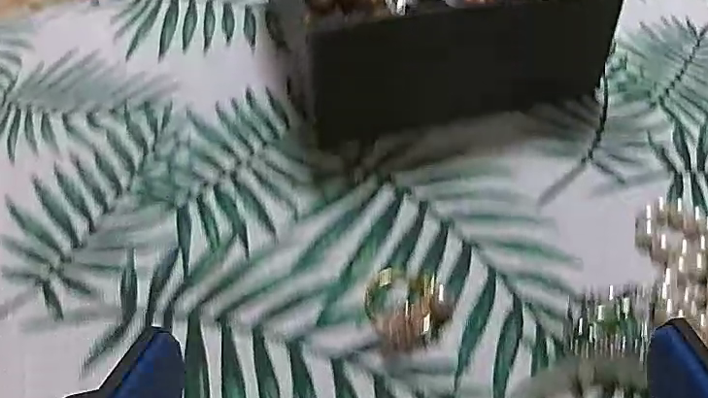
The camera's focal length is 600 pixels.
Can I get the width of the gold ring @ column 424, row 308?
27 mm.
